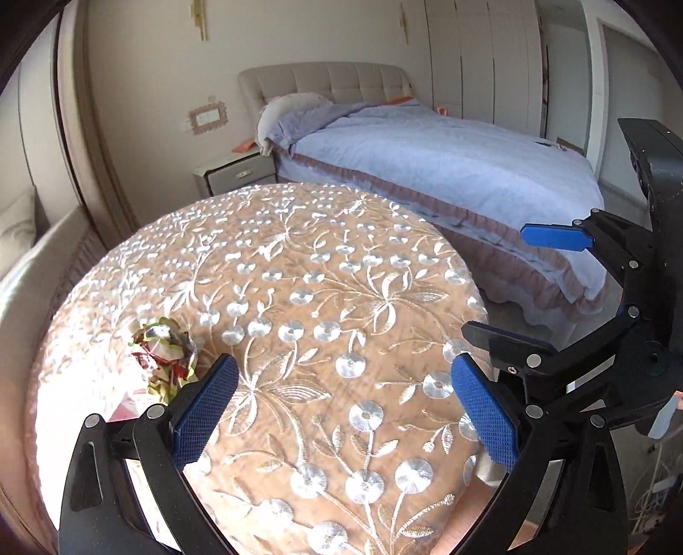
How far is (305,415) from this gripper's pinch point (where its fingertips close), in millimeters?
84

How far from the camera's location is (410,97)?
2207 mm

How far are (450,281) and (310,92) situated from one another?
1.992 meters

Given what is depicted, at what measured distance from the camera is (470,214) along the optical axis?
78.7cm

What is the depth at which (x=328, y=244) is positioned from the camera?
0.347 meters

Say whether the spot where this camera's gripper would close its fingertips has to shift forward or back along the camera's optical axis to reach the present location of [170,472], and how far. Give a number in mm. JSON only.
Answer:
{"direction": "back", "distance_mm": 89}

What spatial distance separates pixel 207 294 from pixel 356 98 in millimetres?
2384

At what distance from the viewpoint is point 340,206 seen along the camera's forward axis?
0.436 meters

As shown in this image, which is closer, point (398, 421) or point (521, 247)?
point (398, 421)

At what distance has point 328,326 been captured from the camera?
24.1 centimetres

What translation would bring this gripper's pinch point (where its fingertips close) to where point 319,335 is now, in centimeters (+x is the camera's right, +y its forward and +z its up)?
(-2.1, 10.5, -1.0)

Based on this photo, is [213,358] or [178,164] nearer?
[213,358]

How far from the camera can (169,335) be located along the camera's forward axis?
0.616ft

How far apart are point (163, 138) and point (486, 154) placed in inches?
73.47

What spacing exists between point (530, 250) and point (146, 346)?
904 mm

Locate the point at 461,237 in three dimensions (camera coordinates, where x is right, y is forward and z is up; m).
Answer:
(0.432, 0.880, 0.174)

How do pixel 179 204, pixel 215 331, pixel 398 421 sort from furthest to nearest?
pixel 179 204 → pixel 215 331 → pixel 398 421

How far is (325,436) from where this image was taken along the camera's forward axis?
0.541 ft

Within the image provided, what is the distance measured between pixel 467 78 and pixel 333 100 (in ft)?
6.389

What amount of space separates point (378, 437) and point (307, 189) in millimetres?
482

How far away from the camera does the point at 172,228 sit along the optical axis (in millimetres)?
484

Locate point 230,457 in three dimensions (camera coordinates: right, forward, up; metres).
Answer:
(-0.084, 0.153, -0.129)

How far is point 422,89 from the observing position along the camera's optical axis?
8.254ft

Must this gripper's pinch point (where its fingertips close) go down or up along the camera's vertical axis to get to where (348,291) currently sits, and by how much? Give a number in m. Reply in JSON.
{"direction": "up", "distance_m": 0.029}

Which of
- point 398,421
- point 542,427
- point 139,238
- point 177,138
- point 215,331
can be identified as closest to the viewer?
point 542,427

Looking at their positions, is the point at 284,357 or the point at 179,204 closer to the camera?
the point at 284,357

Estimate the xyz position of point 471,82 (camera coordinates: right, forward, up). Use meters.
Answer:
(1.580, 2.217, 2.501)
